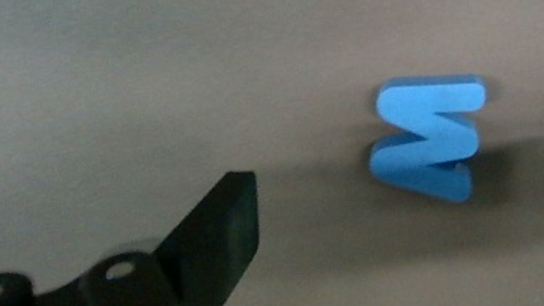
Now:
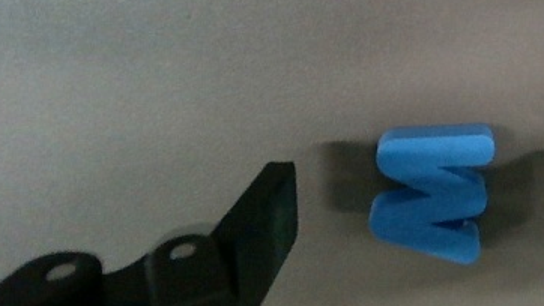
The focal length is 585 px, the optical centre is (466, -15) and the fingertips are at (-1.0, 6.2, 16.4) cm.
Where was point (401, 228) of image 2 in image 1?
[397, 169]
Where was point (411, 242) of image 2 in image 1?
[405, 181]
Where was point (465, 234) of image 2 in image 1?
[457, 175]
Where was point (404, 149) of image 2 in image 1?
[400, 96]
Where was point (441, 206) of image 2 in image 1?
[434, 149]
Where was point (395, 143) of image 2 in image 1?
[392, 91]
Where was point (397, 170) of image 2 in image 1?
[394, 115]
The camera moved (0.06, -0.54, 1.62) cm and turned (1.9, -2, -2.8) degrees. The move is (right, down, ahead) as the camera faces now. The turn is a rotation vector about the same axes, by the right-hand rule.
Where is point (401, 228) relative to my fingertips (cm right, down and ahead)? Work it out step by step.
Same point in image 1: (397, 169)
Lens distortion: small
With the camera's turn undone = (397, 169) rotated by (-1.9, 2, 2.8) degrees = (408, 187)
Shift in y = 187 − 228 = -41 px
Pixels from centre = 187 − (-15) = 202 px
Depth = (focal length × move down − pixels from centre × move ahead) / shift = (585 × (-0.54) − 202 × 1.62) / (-41) = (-315.9 − 327.24) / (-41) = -643.14 / (-41) = 15.7 cm
Right of the camera = (x − centre x) × depth / focal length = (401 − 466) × 15.7 / 585 = -1.7 cm
Down from the camera = (y − centre y) × depth / focal length = (228 − (-15)) × 15.7 / 585 = 6.5 cm
Offset = (right, down, depth) − fingertips = (-1.7, 6.5, 15.7) − (-1.0, 6.2, 16.4) = (-0.7, 0.3, -0.7) cm
If I closed now, would that point be between the fingertips? yes
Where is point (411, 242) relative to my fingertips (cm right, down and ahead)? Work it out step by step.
Same point in image 1: (405, 181)
Lens distortion: small
With the camera's turn undone = (405, 181) rotated by (-1.9, 2, 2.8) degrees = (415, 199)
Shift in y = 199 − 242 = -43 px
Pixels from centre = 199 − (-15) = 214 px
Depth = (focal length × move down − pixels from centre × move ahead) / shift = (585 × (-0.54) − 214 × 1.62) / (-43) = (-315.9 − 346.68) / (-43) = -662.58 / (-43) = 15.4 cm
Right of the camera = (x − centre x) × depth / focal length = (411 − 466) × 15.4 / 585 = -1.4 cm
Down from the camera = (y − centre y) × depth / focal length = (242 − (-15)) × 15.4 / 585 = 6.8 cm
Offset = (right, down, depth) − fingertips = (-1.4, 6.8, 15.4) − (-1.0, 6.2, 16.4) = (-0.4, 0.6, -1.0) cm
If I closed now, would that point be between the fingertips? yes
